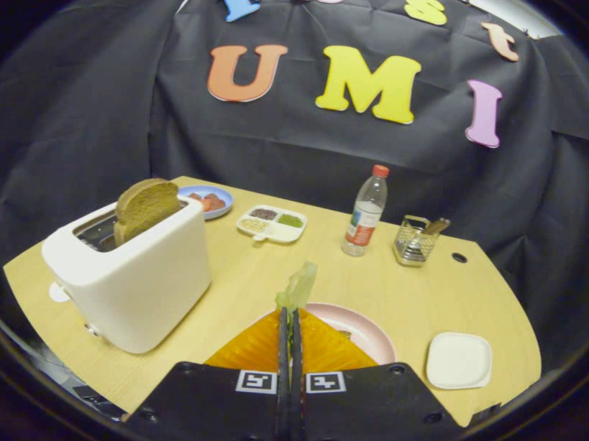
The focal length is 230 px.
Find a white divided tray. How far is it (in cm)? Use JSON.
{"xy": [262, 228], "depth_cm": 53.8}
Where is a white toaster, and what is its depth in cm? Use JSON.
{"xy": [135, 284], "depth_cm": 16.9}
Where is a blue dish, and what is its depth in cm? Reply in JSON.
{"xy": [198, 189], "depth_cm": 67.7}
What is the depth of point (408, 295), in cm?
39.7
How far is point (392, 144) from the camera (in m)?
0.769
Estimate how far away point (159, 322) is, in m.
0.207
